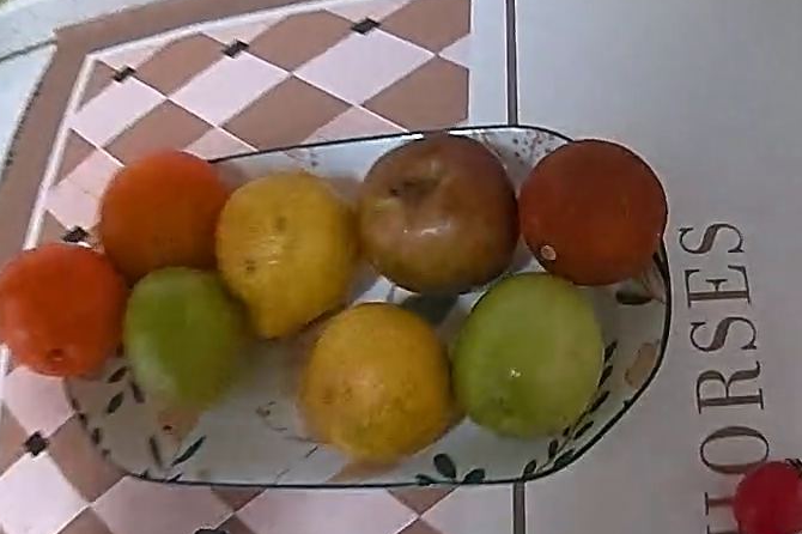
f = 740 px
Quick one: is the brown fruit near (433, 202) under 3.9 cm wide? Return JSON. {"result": false}
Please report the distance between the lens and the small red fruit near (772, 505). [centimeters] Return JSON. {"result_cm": 25.7}
